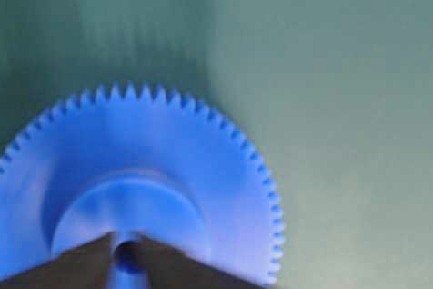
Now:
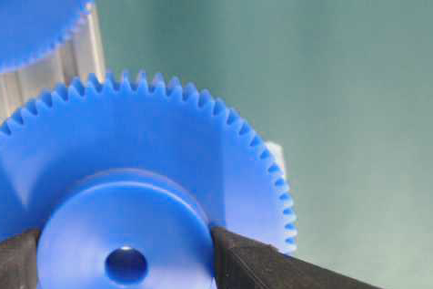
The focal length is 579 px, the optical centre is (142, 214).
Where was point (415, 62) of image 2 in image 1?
[358, 65]
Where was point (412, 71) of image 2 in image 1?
[353, 80]
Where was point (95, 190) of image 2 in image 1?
moved
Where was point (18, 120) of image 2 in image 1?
moved
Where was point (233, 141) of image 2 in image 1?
moved
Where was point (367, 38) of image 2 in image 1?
[281, 25]
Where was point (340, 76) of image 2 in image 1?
[240, 85]
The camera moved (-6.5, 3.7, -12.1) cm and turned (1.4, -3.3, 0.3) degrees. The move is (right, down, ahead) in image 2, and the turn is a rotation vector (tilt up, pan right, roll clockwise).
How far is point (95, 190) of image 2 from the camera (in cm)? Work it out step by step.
Same point in image 1: it moved, so can't triangulate
Depth by eye ≈ 15.2 cm
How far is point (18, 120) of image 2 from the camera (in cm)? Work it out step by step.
Same point in image 1: it moved, so can't triangulate
Depth by eye ≈ 16.0 cm
